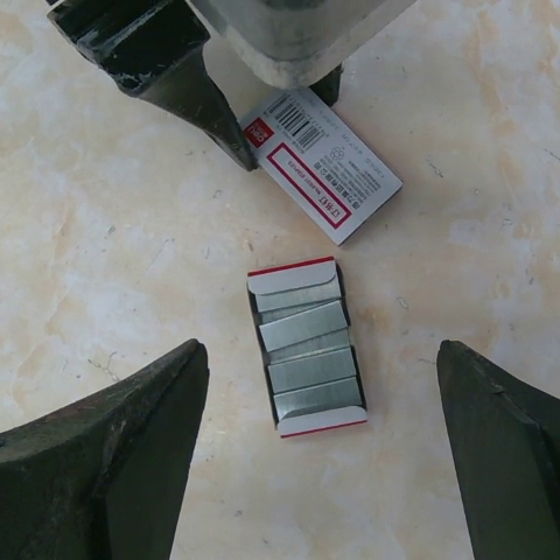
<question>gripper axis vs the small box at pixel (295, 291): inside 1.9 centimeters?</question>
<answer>No.</answer>
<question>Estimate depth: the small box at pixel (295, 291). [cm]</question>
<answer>21.4 centimeters.</answer>
